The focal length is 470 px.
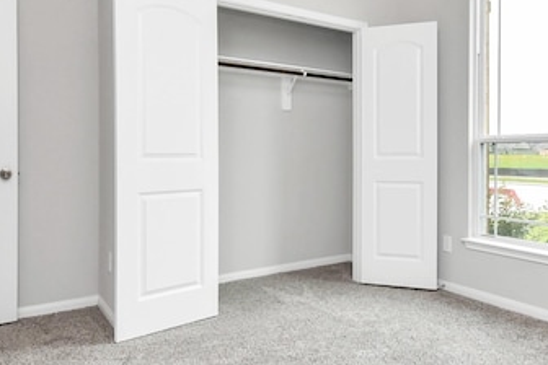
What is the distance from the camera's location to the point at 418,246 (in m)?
3.56

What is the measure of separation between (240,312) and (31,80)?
6.59 feet

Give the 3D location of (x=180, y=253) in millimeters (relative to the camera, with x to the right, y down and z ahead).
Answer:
(-534, 418, 3034)

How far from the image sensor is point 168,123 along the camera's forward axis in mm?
2944

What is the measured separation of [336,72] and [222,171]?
1.36m

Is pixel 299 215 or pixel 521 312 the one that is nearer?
pixel 521 312

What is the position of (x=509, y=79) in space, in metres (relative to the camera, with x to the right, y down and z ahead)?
(1.67, -0.73, 3.09)

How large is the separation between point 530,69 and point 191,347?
2.72 metres

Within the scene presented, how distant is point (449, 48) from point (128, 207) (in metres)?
2.50

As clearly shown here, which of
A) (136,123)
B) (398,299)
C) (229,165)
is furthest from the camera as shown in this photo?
(229,165)

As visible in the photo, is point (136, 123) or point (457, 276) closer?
point (136, 123)

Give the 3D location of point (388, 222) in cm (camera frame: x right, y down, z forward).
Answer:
(92, 31, 367)

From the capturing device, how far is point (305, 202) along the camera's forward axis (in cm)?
433

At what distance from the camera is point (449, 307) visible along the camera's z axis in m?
3.12

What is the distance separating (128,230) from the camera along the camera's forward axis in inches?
112

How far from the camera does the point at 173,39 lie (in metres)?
2.93

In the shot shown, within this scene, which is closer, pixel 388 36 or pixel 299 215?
pixel 388 36

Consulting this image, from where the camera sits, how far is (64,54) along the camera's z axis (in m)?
3.41

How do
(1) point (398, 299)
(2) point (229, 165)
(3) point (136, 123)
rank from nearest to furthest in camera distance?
(3) point (136, 123) < (1) point (398, 299) < (2) point (229, 165)

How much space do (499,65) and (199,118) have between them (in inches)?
83.1

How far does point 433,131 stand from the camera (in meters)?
3.45

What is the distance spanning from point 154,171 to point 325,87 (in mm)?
2026

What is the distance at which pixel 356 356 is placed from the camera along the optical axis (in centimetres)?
246
